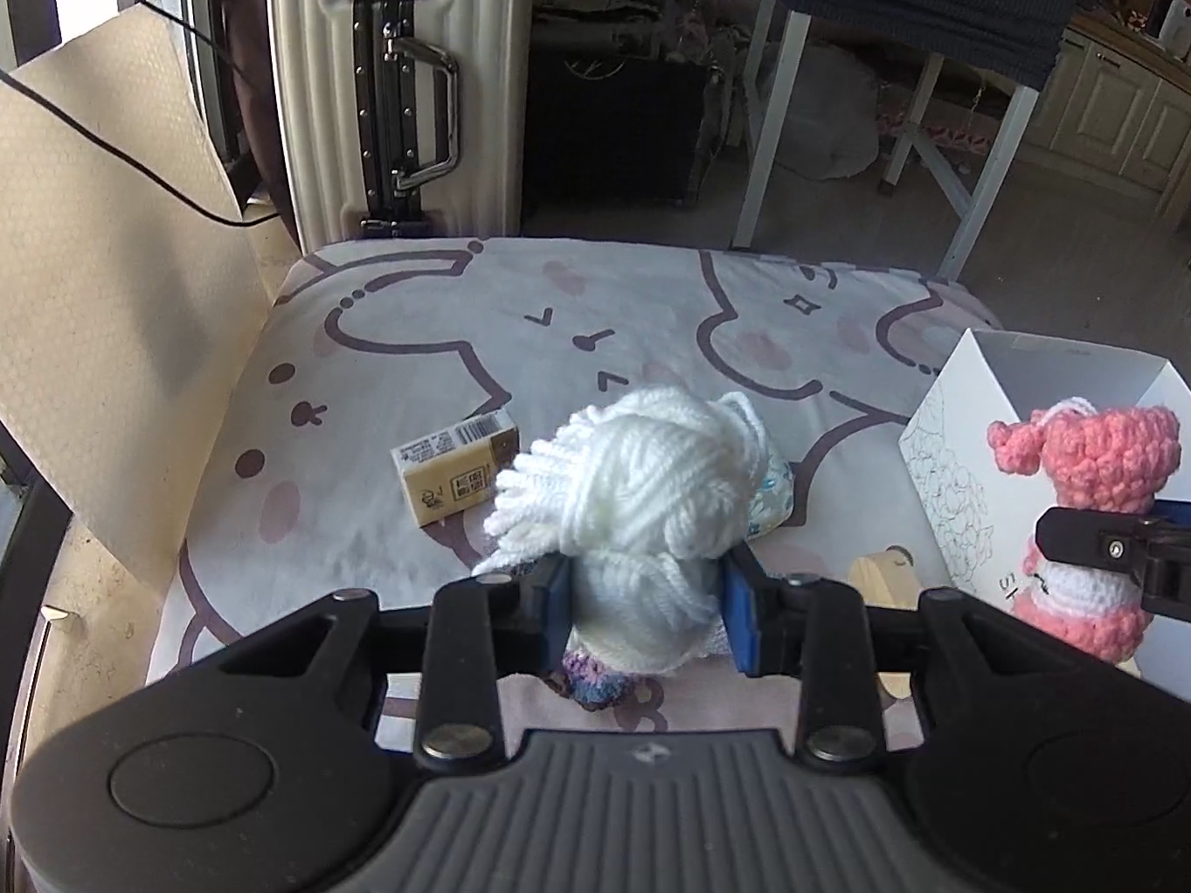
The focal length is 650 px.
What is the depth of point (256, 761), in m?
0.050
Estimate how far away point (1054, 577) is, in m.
0.189
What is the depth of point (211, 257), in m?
0.430
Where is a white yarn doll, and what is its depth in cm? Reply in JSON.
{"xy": [643, 497], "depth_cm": 12.2}
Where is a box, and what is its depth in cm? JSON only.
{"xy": [958, 462], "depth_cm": 40.3}
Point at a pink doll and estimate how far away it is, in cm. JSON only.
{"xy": [1097, 462], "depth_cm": 17.4}
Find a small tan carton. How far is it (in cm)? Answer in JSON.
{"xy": [455, 467], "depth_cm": 36.2}
